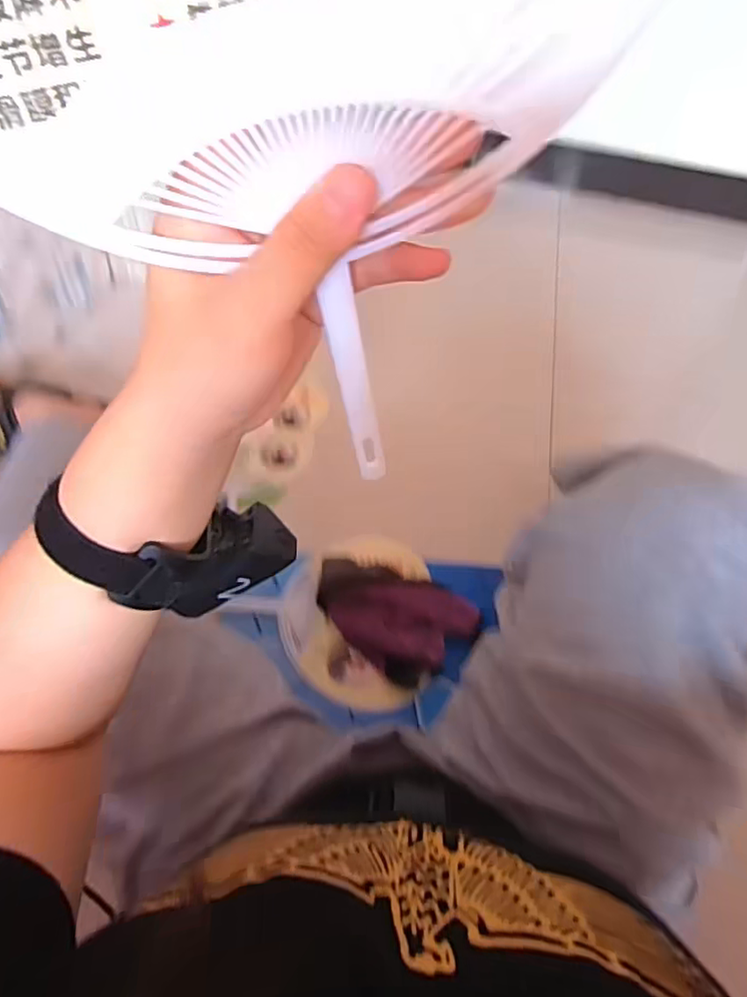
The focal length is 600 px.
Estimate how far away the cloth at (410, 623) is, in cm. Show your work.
Edge pixels: (322, 561), (444, 664)
True size ≈ 20.1 cm
Size in pixels = sqrt((444 - 322)^2 + (664 - 561)^2) = 160 px
Distance from the camera = focal length * true size / size in pixels = 600 * 20.1 / 160 = 75.4 cm
